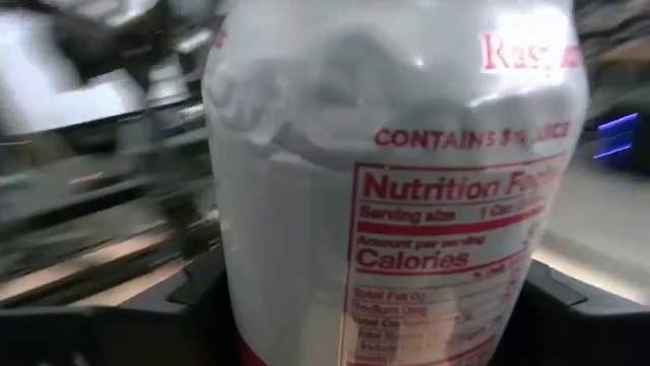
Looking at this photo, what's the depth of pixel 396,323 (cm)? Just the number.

5.9

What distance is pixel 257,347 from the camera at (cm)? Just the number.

6.8

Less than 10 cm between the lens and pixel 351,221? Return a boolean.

True

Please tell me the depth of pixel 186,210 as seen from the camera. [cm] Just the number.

61.5

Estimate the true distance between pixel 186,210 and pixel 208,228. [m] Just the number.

0.055

